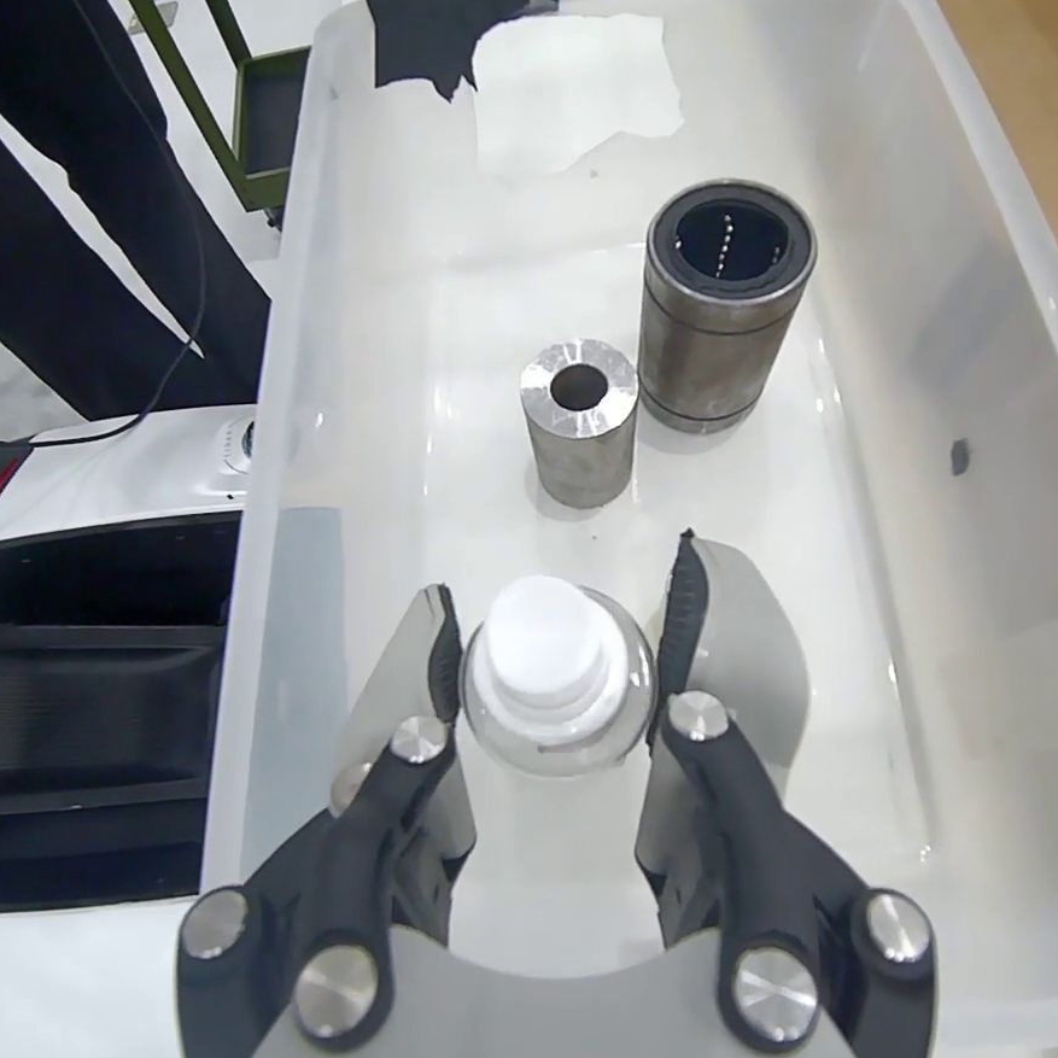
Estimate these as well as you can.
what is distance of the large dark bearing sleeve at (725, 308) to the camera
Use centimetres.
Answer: About 16.6 centimetres from the camera.
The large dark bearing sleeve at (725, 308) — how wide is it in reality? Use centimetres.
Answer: About 4.8 centimetres across.
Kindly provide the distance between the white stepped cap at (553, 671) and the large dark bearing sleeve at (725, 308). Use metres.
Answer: About 0.129 metres.
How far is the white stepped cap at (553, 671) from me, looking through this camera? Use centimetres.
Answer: Somewhere near 9.3 centimetres.
